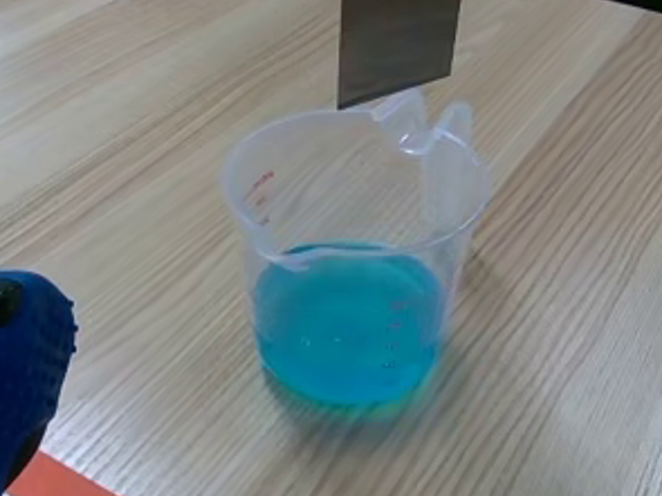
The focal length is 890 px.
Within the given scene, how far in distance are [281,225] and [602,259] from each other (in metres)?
0.160

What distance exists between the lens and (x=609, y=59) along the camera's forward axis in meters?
0.585

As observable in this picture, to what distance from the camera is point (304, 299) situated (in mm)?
309

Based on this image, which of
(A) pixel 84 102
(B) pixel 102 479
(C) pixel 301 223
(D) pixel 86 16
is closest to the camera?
(B) pixel 102 479

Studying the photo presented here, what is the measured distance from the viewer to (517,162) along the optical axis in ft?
1.586

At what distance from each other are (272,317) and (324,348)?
0.022 m

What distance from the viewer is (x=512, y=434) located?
1.098 feet

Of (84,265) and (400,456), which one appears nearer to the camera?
(400,456)

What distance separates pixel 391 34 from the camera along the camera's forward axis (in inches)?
10.64

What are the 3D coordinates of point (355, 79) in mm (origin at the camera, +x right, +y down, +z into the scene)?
(8, -52, 276)

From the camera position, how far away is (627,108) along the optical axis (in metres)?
0.534

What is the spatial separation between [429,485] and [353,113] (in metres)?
0.145

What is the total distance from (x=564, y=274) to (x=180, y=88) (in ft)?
0.870

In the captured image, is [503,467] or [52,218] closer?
[503,467]

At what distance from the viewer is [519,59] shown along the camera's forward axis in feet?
1.902

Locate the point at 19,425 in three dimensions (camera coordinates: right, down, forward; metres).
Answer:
(-0.035, 0.020, 0.099)

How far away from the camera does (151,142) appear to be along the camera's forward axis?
49.6cm

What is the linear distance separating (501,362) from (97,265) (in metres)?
0.189

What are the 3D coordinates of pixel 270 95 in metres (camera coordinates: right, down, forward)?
(-0.037, -0.092, 0.540)

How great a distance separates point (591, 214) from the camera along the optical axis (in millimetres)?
447

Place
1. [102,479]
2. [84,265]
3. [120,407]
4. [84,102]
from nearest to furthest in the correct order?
[102,479]
[120,407]
[84,265]
[84,102]

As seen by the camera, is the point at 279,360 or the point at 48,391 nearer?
the point at 48,391

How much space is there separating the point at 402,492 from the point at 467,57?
34.9 centimetres
